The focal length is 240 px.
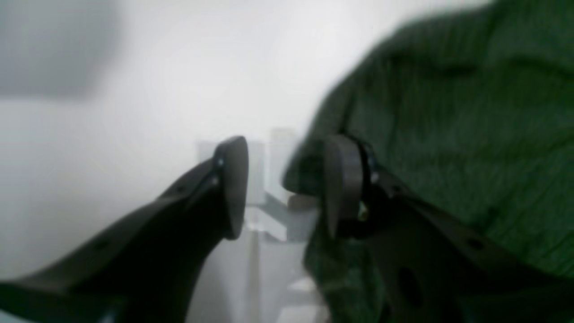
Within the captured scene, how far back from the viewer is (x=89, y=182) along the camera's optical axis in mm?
154

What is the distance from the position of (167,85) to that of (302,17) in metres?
0.08

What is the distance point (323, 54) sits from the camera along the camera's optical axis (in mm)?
126

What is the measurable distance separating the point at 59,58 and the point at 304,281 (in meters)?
0.20

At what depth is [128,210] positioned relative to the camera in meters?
0.16

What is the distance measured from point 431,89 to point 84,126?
203 millimetres

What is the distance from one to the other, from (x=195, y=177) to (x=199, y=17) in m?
0.09

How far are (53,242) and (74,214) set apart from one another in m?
0.03

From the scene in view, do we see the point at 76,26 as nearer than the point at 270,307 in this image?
Yes

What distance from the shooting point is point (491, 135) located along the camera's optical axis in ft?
0.47

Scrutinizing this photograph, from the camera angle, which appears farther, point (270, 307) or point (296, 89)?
point (270, 307)

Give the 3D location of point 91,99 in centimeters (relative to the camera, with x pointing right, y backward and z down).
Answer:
(-11.5, -13.9, -3.7)

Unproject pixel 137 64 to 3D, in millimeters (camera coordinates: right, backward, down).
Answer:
(-84, -132, -54)

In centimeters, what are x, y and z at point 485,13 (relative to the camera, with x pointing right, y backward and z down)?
(10.2, -12.6, -7.9)

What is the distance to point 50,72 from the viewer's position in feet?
0.44

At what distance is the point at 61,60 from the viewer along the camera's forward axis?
0.436ft

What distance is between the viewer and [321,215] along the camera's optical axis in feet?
0.49

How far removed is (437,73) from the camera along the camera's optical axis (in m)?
0.13

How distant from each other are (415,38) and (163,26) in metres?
0.13

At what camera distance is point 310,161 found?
14.2cm
